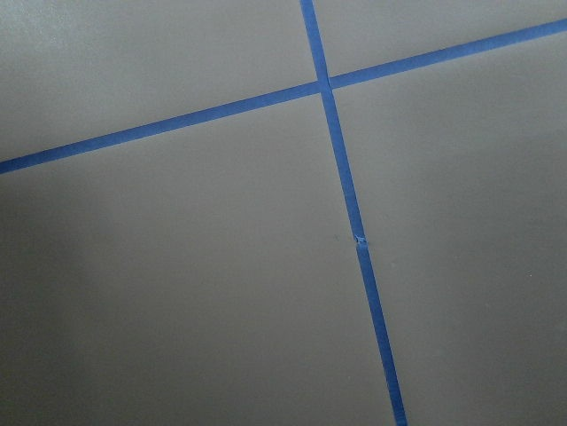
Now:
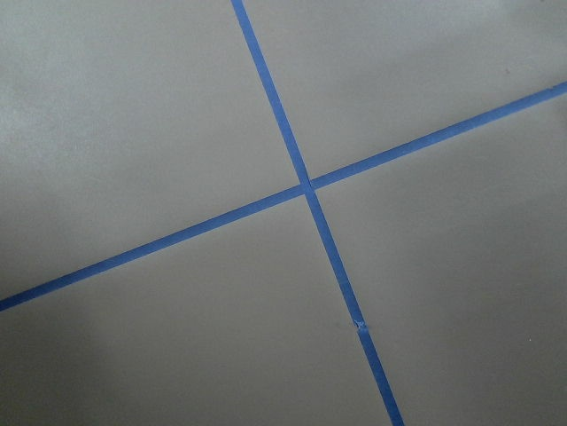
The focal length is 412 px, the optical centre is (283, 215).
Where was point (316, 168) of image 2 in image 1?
[338, 64]
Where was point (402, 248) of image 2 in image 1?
[417, 165]
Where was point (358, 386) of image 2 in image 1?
[348, 301]
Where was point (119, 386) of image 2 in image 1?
[97, 275]
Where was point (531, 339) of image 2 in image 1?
[531, 274]
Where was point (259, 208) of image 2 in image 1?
[268, 101]
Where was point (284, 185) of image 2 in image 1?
[299, 80]
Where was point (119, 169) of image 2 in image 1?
[113, 36]
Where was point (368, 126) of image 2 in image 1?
[401, 24]
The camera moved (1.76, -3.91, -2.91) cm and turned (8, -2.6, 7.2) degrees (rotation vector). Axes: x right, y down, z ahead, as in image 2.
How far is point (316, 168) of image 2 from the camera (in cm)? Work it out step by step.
Same point in image 1: (338, 64)
Lens distortion: small
Corrected for the turn = (338, 64) rotated by (-8, 2.6, -7.2) degrees = (339, 119)
Parallax in y = 119 - 168 = -49 px
Pixels from centre = 119 - 215 = -96 px
Depth = (focal length · move down - pixels from centre · move ahead) / parallax = (412 · (-3.91) - (-96) · (-2.91)) / (-49) = (-1610.92 - 279.36) / (-49) = -1890.28 / (-49) = 38.6 cm
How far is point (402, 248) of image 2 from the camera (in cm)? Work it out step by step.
Same point in image 1: (417, 165)
Lens distortion: small
Corrected for the turn = (417, 165) rotated by (-8, 2.6, -7.2) degrees = (433, 205)
Parallax in y = 205 - 248 = -43 px
Pixels from centre = 205 - 215 = -10 px
Depth = (focal length · move down - pixels from centre · move ahead) / parallax = (412 · (-3.91) - (-10) · (-2.91)) / (-43) = (-1610.92 - 29.1) / (-43) = -1640.02 / (-43) = 38.1 cm
